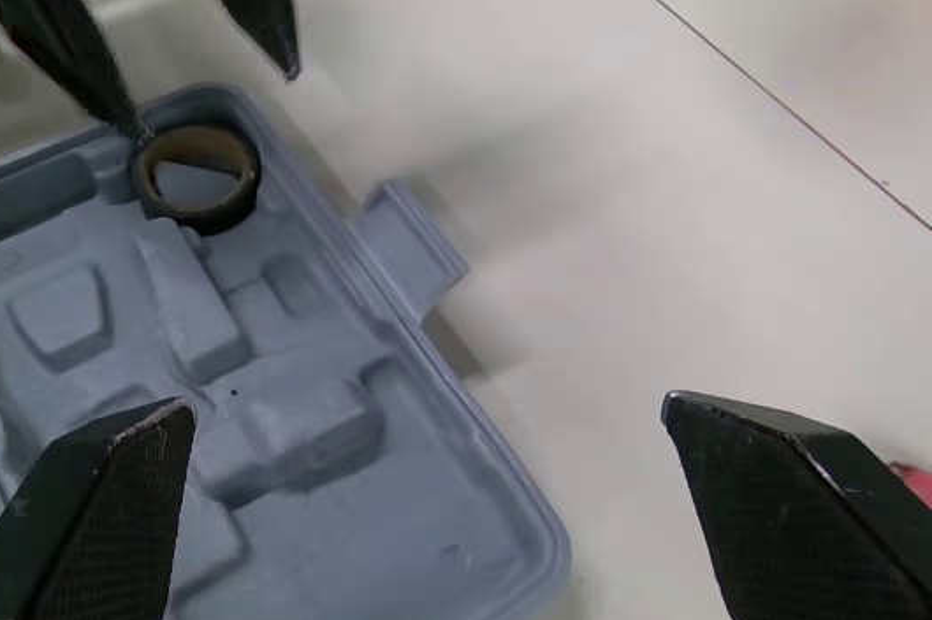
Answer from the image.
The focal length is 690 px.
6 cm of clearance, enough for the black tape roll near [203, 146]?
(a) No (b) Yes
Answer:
b
